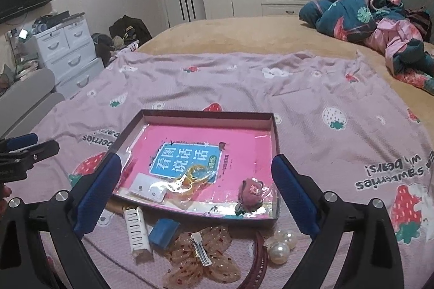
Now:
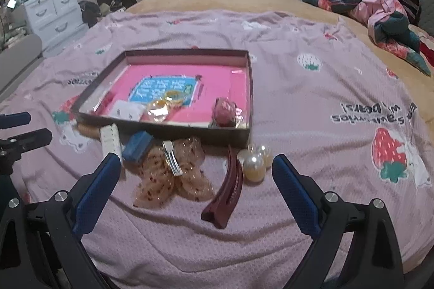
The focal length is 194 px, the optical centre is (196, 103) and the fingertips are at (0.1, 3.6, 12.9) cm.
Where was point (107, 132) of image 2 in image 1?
[131, 217]
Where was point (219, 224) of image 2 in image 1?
out of view
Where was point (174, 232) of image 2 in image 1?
out of view
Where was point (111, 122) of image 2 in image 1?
[136, 205]
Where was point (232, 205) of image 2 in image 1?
[257, 285]
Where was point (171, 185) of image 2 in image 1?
[200, 272]
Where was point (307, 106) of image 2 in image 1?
[332, 176]
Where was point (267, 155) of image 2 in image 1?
[292, 241]
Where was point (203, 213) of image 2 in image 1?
out of view
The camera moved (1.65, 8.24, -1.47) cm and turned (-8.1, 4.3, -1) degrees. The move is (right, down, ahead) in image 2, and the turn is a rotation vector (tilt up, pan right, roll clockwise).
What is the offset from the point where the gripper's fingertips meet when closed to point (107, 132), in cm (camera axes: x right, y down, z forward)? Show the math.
Match in image 1: (131, 217)
Lens distortion: too large to triangulate
Depth by eye ~ 25.5 cm
Right of the camera ~ -12.8 cm
Down from the camera ~ 4.2 cm
From the fingertips = (right, down, depth) - fingertips = (-12.8, 4.2, 25.5) - (0.1, 3.6, 12.9) = (-12.9, 0.6, 12.6) cm
Is that point where the fingertips would close? no
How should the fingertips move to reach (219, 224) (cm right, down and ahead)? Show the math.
Match in image 1: out of view, so can't triangulate
Depth by eye ~ 16.3 cm
Right of the camera ~ 2.3 cm
Down from the camera ~ 12.0 cm
From the fingertips = (right, down, depth) - fingertips = (2.3, 12.0, 16.3) - (0.1, 3.6, 12.9) = (2.2, 8.4, 3.4) cm
Is that point where the fingertips would close? no
